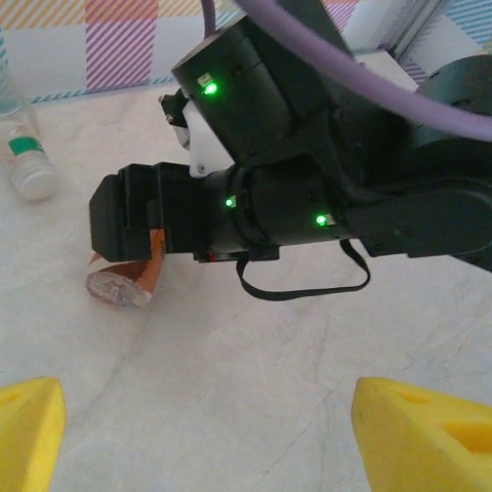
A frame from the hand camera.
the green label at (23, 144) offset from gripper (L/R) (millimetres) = 173 to the left
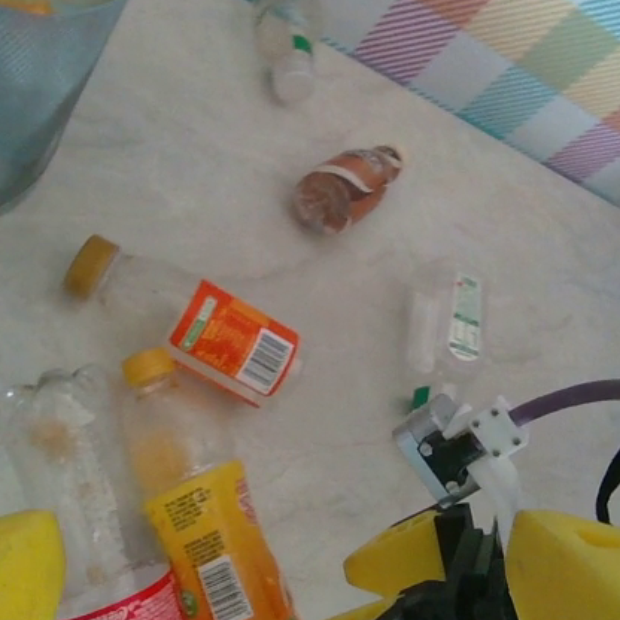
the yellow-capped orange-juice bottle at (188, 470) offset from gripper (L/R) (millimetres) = 52 to the left
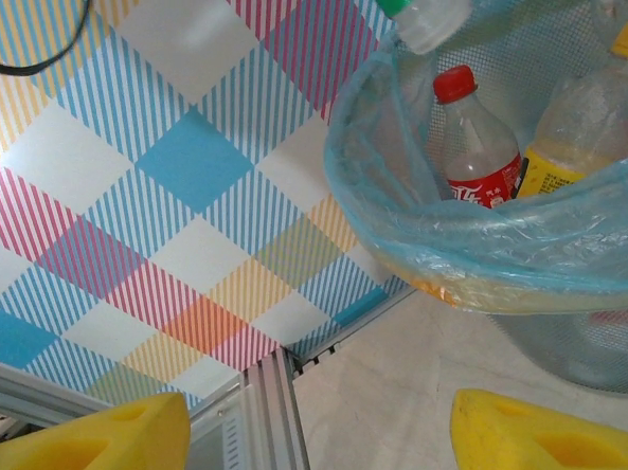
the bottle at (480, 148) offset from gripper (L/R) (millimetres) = 133 to the right
